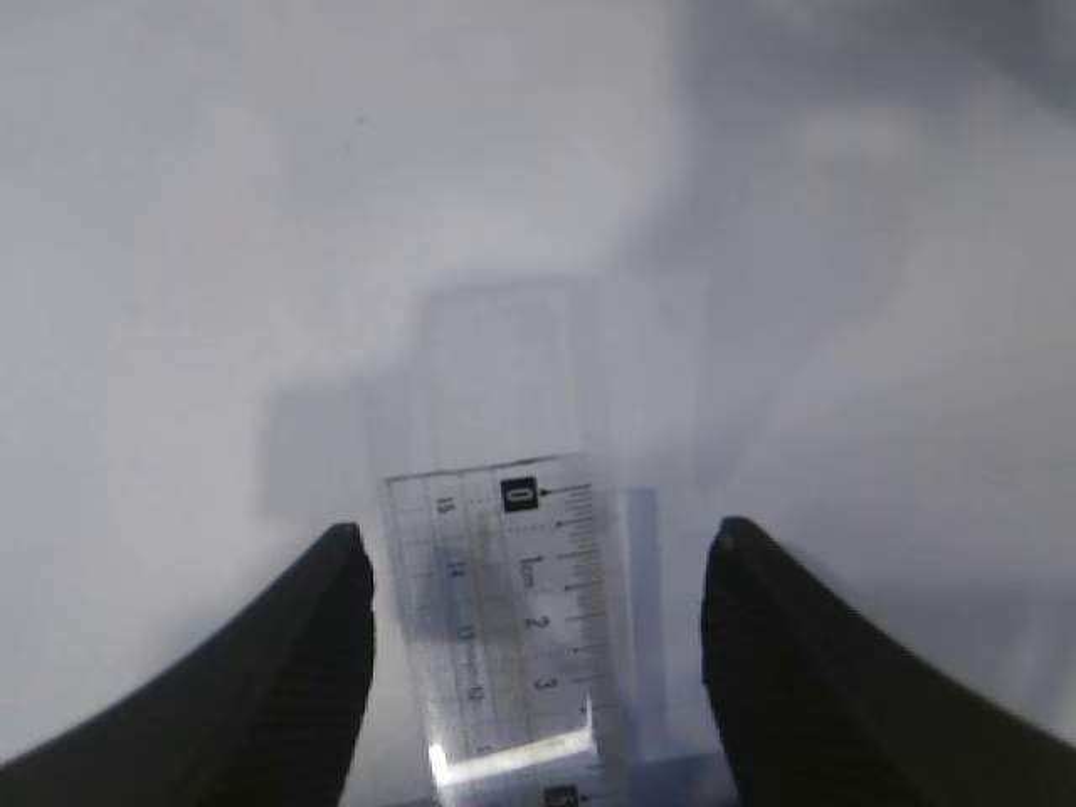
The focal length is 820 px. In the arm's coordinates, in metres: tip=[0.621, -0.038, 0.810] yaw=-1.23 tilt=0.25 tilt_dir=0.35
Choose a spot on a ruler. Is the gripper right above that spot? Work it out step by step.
Ruler: at (505, 622)
Spot straight below the gripper: (532, 543)
Error right in the picture ≈ -0.004 m
Error up in the picture ≈ -0.012 m
Picture right, in the arm's axes = (cos(yaw), sin(yaw)) = (cos(-1.23), sin(-1.23)) = (0.334, -0.942)
Picture up, in the arm's axes = (-sin(yaw), cos(yaw)) = (0.942, 0.334)
Move = error right × picture right + error up × picture up = -0.004 × (0.334, -0.942) + (-0.012) × (0.942, 0.334) = (-0.013, 0.000) m
New position = tip + move = (0.621, -0.038) + (-0.013, 0.000) = (0.608, -0.038) m
Distance to move = √((-0.013)² + 0.000²) = 0.013 m
Lined up (within 0.02 m)? 0.013 < 0.02, so yes
